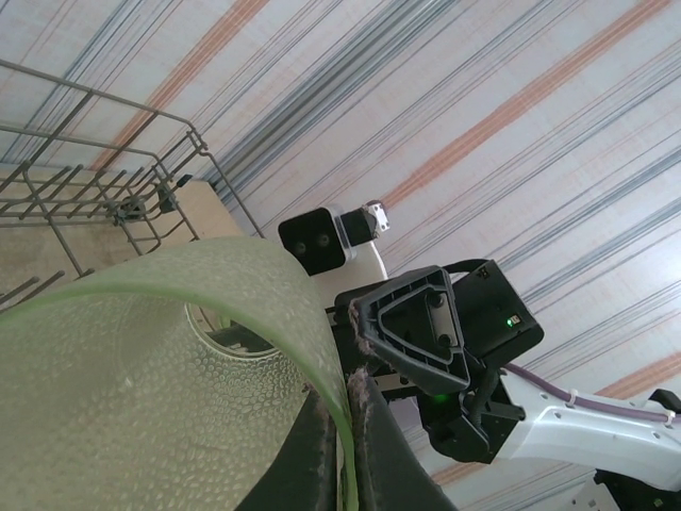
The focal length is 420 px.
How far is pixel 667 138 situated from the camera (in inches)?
26.82

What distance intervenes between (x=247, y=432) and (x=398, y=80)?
30.40 inches

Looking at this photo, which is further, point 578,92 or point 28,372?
point 578,92

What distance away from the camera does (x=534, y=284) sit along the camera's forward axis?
2.513ft

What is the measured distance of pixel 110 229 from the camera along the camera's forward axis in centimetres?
54.2

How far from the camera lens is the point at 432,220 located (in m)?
0.802

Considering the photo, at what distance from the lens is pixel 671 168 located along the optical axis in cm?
68.5

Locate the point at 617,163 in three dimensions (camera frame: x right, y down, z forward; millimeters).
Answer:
(484, -154, 705)

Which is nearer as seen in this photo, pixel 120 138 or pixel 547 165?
pixel 120 138

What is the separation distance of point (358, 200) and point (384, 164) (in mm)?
88

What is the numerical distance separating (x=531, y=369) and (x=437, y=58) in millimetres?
612

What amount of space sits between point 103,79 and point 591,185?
0.765m

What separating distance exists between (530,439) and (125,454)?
331 mm

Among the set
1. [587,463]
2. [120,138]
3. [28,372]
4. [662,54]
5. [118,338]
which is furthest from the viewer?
[662,54]

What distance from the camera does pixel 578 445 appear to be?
34.6 centimetres

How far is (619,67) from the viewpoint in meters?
0.686

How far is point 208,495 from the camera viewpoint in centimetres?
11.4

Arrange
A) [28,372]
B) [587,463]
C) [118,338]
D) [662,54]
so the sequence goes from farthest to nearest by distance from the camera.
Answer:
[662,54], [587,463], [118,338], [28,372]

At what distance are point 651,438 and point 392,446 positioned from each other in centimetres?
40.3

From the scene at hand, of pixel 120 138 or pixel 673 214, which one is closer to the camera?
pixel 120 138

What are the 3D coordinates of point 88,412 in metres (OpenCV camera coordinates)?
(-0.068, 0.044, 0.114)

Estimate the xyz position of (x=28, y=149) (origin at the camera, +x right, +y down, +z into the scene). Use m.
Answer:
(-0.373, -0.125, 0.496)

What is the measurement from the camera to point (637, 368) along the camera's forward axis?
2.423ft
